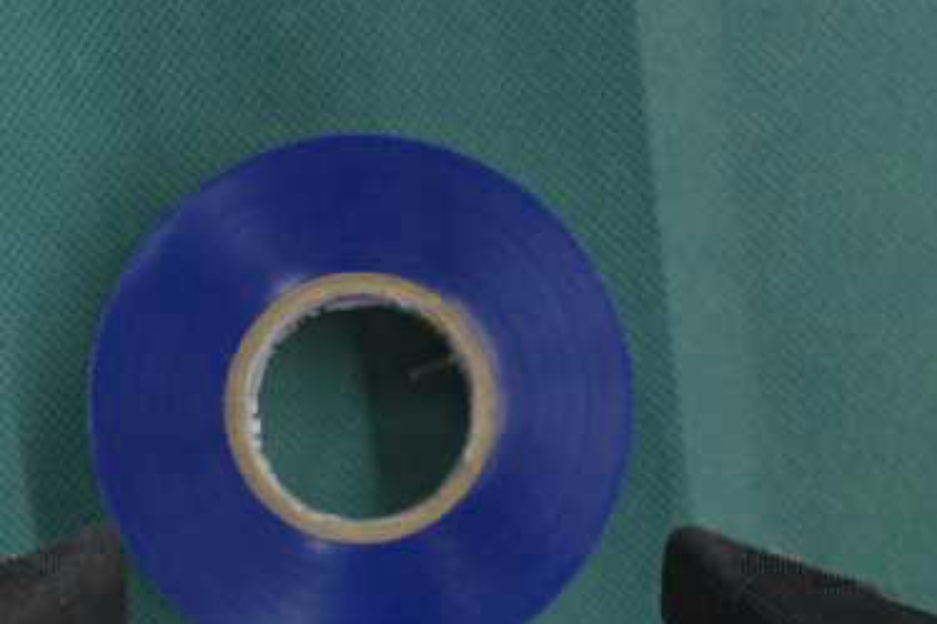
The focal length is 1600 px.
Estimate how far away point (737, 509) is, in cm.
23.6
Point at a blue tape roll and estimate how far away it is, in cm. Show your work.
Location: (314, 600)
Endpoints: (91, 407), (630, 407)
Span in the image = 630 - 91 = 539 px
Actual span: about 7.4 cm
Depth = focal length * actual span / span in the image = 1600 * 7.4 / 539 = 22.0 cm
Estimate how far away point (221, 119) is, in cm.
23.6
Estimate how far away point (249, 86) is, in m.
0.24
